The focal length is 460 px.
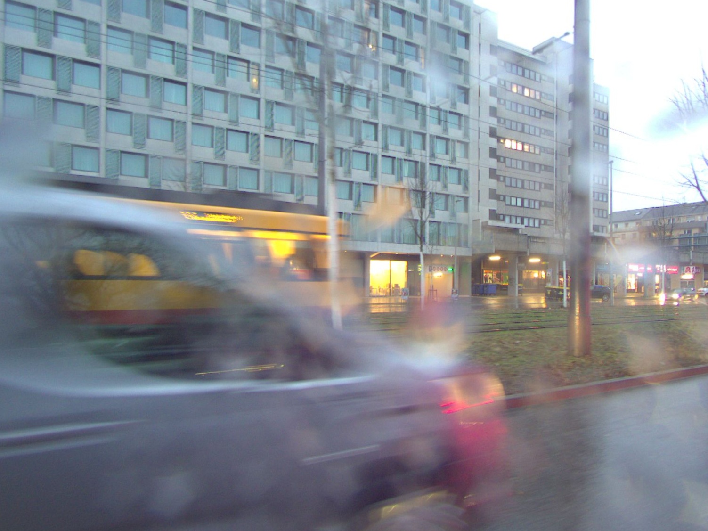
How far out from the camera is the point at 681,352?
8.21 m

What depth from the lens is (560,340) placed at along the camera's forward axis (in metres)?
9.84

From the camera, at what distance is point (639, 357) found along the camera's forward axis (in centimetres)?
784

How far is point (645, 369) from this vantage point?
6909 mm

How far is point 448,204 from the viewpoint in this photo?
4851 centimetres

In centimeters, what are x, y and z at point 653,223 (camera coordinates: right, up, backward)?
(2001, 271, -3090)

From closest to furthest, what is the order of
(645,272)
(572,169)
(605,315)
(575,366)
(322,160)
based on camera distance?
1. (322,160)
2. (575,366)
3. (572,169)
4. (605,315)
5. (645,272)

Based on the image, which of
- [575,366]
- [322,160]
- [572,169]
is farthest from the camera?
[572,169]

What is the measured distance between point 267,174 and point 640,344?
33287 mm

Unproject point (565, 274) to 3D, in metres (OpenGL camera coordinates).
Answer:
(3.80, -0.16, -8.32)

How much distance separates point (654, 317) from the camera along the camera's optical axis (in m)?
15.9

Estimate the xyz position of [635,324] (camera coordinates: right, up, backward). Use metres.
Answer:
(8.37, -1.69, -13.67)

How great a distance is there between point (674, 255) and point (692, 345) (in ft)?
238

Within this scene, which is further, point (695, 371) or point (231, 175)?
point (231, 175)

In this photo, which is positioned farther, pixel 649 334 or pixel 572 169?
pixel 649 334

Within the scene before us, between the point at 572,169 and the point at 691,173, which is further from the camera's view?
the point at 691,173

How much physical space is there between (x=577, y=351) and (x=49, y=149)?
34.9 metres

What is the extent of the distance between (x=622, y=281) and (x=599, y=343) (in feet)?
210

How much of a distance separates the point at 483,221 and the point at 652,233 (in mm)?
28329

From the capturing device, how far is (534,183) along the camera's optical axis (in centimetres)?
7360

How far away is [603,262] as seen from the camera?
205 ft

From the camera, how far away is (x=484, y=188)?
6401 cm

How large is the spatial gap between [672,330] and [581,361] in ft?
22.2
